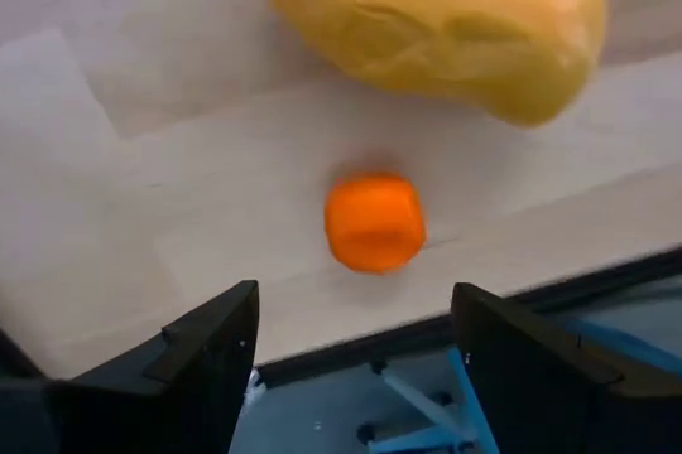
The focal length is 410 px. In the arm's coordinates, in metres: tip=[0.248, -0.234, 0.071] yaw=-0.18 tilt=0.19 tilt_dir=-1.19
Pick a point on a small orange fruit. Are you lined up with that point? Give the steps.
Small orange fruit: pixel (375, 221)
Where the gripper would land: (332, 190)
Offset right in the image ≈ 0.017 m
Offset up in the image ≈ -0.007 m
Image right, in the arm's axes = (cos(yaw), sin(yaw)) = (cos(-0.18), sin(-0.18)) = (0.984, -0.179)
Image up, in the arm's axes = (-sin(yaw), cos(yaw)) = (0.179, 0.984)
Move = offset right · image right + offset up · image up = 0.017 · (0.984, -0.179) + (-0.007) · (0.179, 0.984) = (0.015, -0.010) m
New position = tip + move = (0.248, -0.234) + (0.015, -0.010) = (0.263, -0.244) m
Length of the move = √(0.015² + (-0.010)²) = 0.018 m
Lined up (within 0.02 m)? 0.018 < 0.02, so yes
